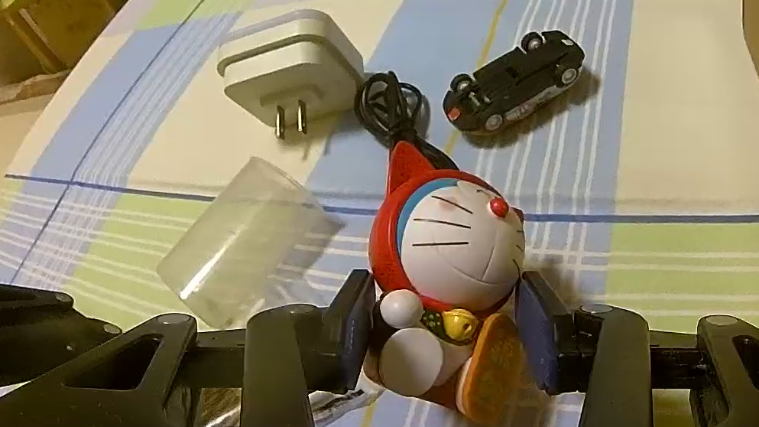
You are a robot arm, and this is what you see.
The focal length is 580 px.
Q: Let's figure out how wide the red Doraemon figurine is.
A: ~0.034 meters
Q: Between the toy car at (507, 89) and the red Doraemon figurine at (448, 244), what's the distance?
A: ~0.128 meters
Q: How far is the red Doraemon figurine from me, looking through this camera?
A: ~0.130 meters
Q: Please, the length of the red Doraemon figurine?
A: ~0.057 meters
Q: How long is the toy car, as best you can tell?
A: ~0.066 meters
